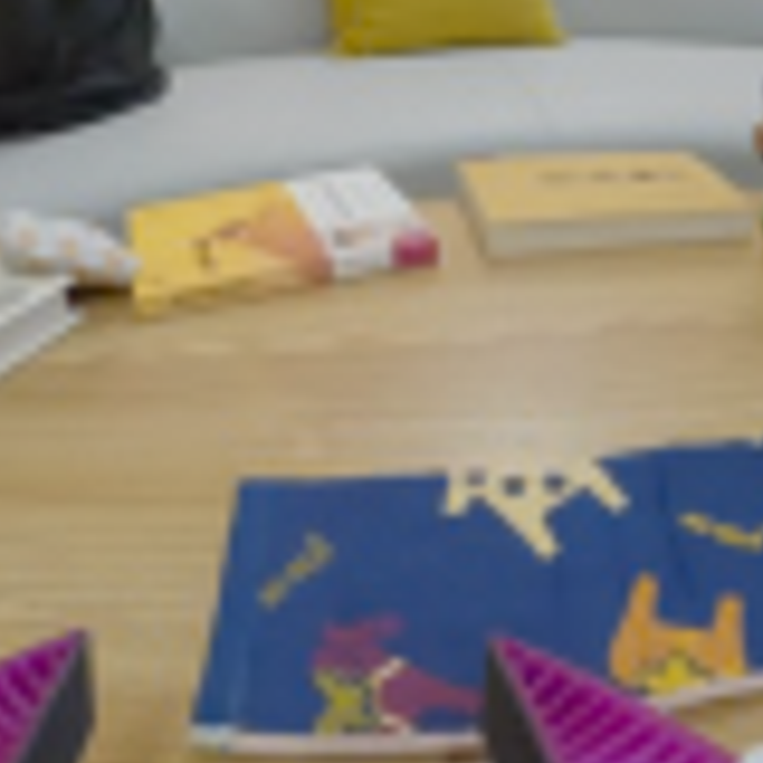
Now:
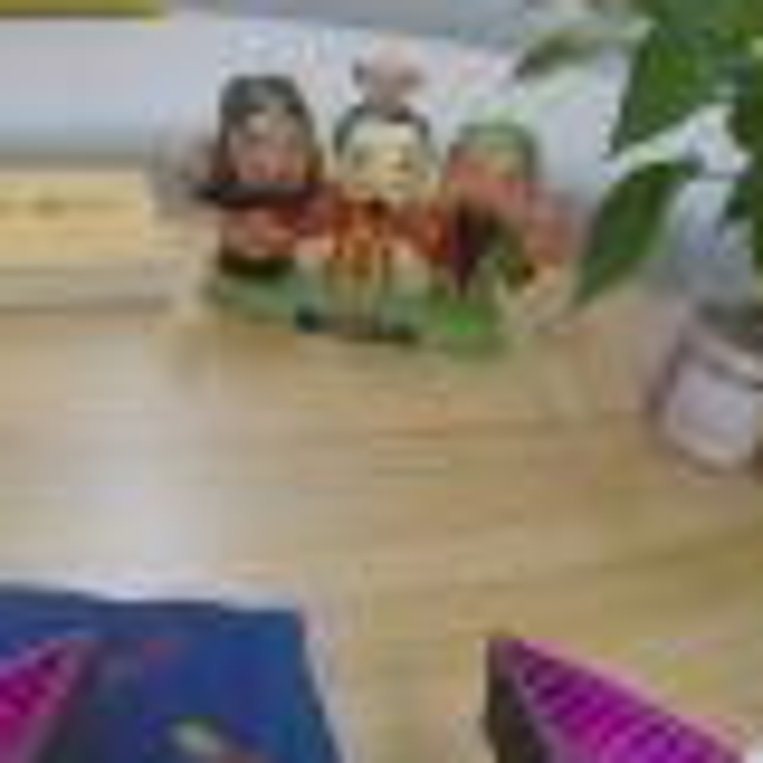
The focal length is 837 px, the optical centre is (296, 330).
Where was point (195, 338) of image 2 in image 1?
out of view
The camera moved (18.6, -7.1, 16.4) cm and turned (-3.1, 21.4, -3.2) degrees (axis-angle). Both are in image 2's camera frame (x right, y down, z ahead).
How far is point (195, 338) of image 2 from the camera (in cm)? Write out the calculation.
Same point in image 1: out of view, so can't triangulate
Estimated depth ≈ 43.9 cm
